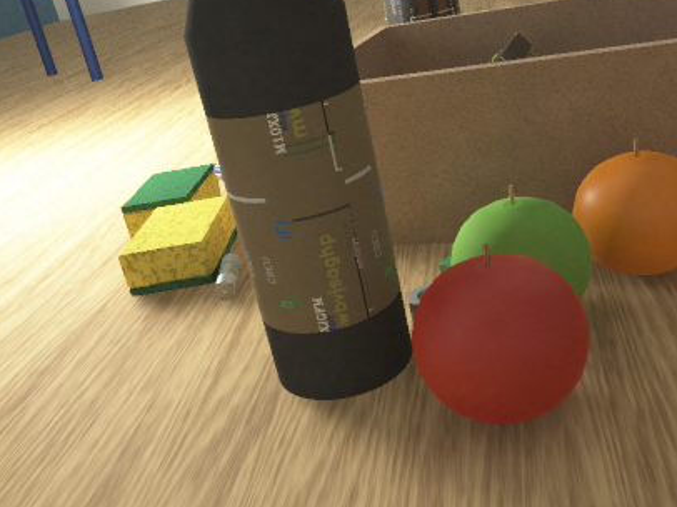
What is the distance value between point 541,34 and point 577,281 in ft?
1.25

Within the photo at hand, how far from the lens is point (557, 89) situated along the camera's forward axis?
1.531 ft

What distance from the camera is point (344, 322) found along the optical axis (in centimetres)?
37.4

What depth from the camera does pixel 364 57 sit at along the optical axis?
2.232ft

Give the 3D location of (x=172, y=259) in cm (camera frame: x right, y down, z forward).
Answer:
(-12.0, 0.4, 55.4)

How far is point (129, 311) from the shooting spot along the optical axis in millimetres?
547

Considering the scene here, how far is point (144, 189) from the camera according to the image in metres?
0.71

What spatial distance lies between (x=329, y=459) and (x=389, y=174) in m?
0.24

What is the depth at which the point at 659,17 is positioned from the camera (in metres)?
0.65

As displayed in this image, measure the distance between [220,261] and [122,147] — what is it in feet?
1.77

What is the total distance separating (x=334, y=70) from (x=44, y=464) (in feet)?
0.81

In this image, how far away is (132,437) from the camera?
15.69 inches

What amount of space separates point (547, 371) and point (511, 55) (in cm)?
37.0

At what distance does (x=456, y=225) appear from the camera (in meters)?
0.53

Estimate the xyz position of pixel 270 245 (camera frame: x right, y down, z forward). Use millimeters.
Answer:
(-32, -4, 362)

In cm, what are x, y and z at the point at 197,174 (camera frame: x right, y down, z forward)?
(-13.2, -7.5, 72.1)

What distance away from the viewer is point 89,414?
429 mm
